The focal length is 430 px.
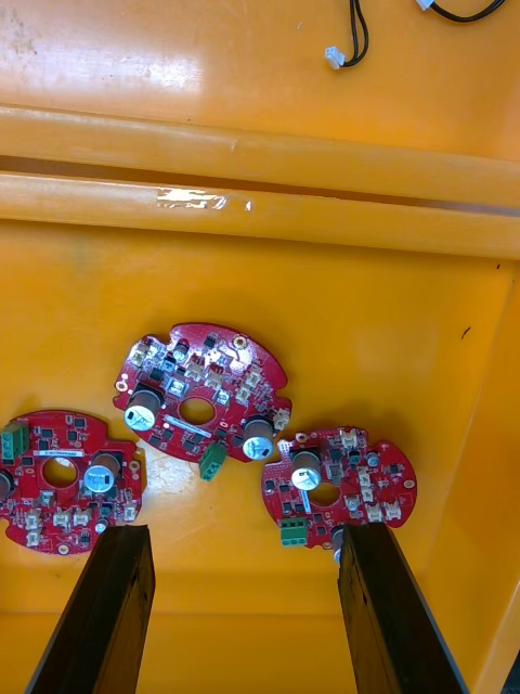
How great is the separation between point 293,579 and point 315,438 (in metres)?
0.120

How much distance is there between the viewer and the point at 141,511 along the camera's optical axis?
265mm

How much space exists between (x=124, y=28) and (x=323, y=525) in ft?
0.923

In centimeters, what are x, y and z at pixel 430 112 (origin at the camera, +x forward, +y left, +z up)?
(19.4, -8.3, 10.3)

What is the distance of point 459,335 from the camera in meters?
0.233

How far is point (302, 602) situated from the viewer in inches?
11.78

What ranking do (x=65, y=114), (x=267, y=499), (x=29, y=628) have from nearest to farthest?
1. (x=65, y=114)
2. (x=267, y=499)
3. (x=29, y=628)

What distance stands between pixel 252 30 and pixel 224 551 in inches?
11.45

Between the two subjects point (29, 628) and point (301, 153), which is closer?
point (301, 153)

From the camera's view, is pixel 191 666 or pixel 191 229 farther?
pixel 191 666

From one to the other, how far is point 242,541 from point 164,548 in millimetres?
51

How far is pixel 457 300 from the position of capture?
22.6 centimetres

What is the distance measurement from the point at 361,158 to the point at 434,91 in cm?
8.8

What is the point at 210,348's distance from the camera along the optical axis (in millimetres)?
214

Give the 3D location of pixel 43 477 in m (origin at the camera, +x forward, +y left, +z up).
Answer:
(0.244, 0.119, -0.081)

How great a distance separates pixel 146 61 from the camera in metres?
0.182

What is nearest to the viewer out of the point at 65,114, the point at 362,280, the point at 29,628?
the point at 65,114

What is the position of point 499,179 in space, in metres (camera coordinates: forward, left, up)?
(0.143, -0.085, 0.053)

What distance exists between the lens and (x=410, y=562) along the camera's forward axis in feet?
0.956

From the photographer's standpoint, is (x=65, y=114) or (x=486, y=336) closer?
(x=65, y=114)

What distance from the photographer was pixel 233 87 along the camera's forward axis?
18.7 cm

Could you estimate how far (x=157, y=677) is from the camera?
27.3 cm
